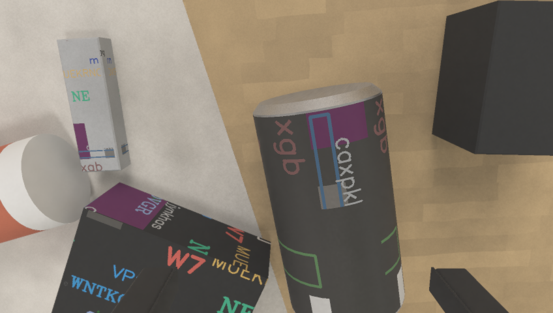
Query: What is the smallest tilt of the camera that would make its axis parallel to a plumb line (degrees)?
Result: 14
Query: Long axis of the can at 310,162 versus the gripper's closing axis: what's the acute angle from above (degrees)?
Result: 80
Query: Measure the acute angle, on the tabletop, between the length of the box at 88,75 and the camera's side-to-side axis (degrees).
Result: 87
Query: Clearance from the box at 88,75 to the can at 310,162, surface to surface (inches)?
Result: 3
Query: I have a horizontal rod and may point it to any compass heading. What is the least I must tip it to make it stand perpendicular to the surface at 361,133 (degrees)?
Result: 60
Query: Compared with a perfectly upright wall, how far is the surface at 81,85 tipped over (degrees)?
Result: 90
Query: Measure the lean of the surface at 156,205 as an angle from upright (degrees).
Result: 0
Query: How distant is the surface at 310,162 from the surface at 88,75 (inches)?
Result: 5
